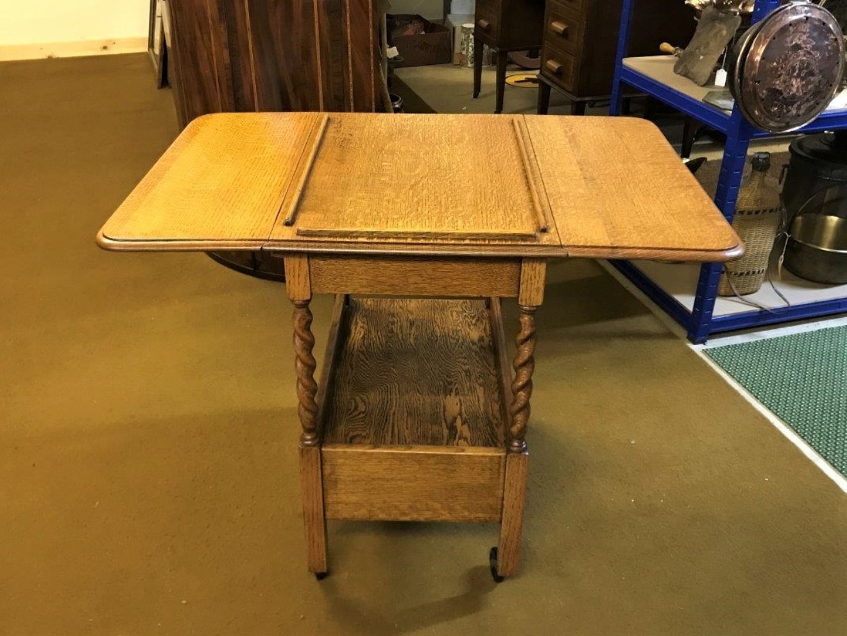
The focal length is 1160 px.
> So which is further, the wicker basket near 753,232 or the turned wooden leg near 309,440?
The wicker basket.
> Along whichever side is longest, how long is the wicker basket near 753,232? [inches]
Around 13.0in.
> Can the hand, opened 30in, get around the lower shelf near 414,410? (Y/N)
Y.
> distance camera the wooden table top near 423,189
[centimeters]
Around 187.8cm.
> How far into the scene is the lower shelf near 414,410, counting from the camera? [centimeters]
Around 209.7cm.
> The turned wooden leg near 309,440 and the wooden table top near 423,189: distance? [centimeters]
Around 45.6cm.
